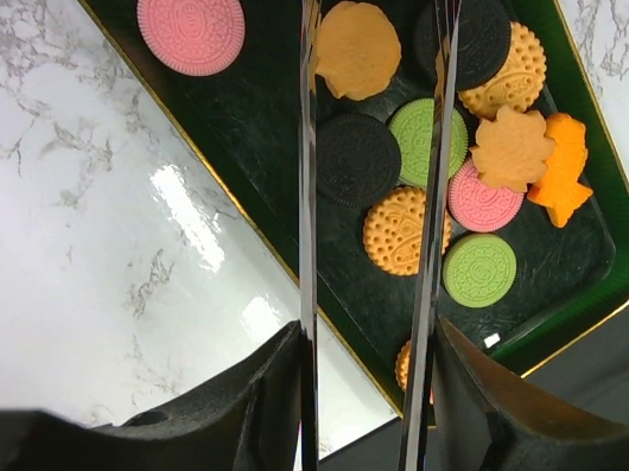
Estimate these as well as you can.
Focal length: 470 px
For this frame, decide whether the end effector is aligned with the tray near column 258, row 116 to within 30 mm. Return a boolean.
False
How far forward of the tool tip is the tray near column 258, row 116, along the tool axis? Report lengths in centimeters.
12.2
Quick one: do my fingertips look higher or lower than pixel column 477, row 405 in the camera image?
Higher
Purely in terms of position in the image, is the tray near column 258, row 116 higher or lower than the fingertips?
Higher
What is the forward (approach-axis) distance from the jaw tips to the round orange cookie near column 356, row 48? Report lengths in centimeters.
13.2
